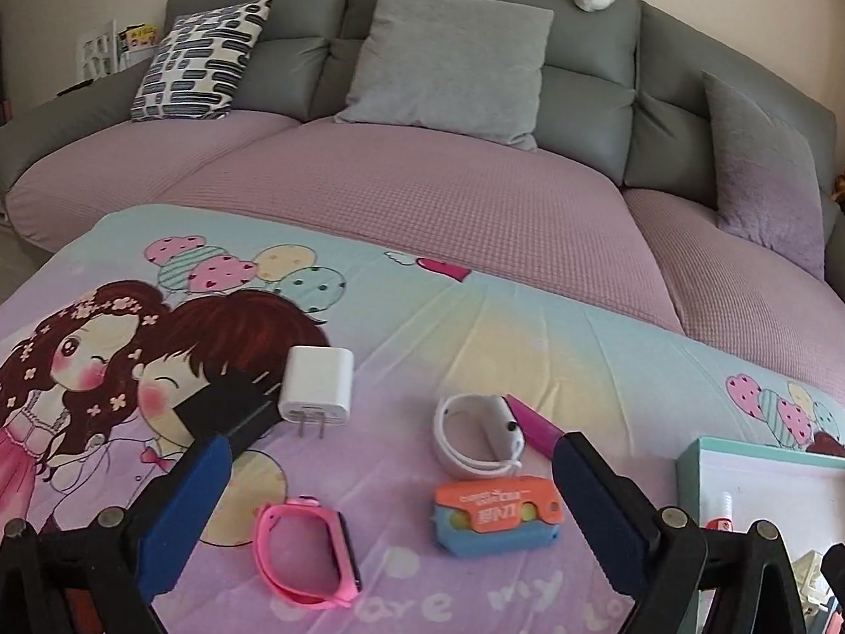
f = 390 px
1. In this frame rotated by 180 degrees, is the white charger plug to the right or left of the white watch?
right
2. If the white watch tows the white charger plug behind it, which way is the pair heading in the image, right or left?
right
